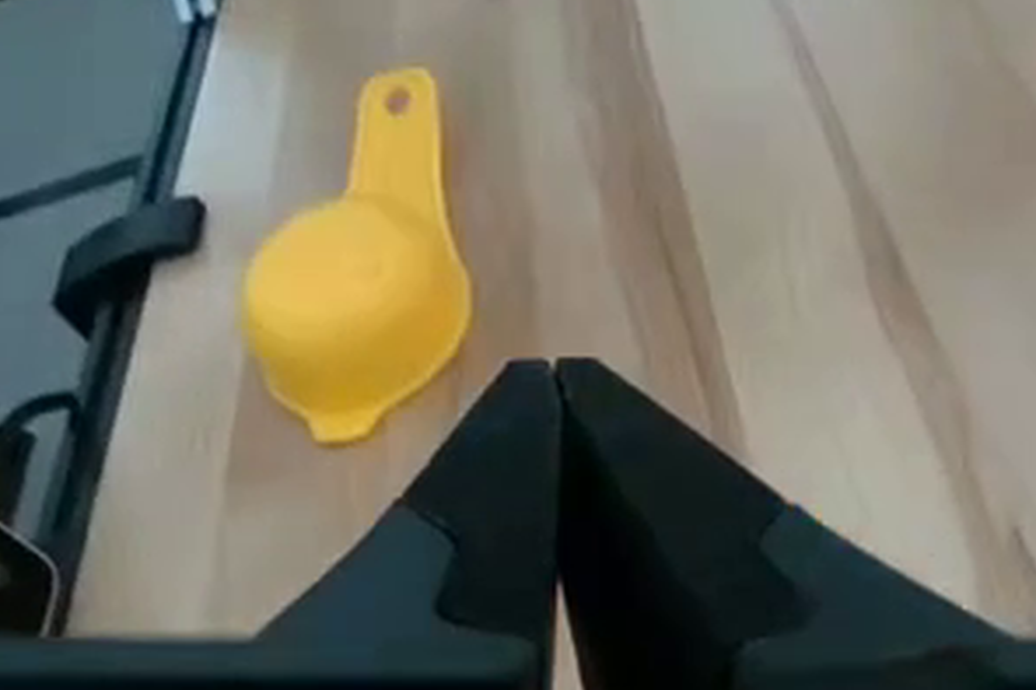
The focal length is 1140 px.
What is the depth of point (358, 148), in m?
0.38
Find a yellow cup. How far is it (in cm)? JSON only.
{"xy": [355, 278], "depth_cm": 29.9}
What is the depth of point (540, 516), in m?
0.07
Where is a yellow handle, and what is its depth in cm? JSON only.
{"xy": [397, 127], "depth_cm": 37.5}
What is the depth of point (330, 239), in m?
0.31
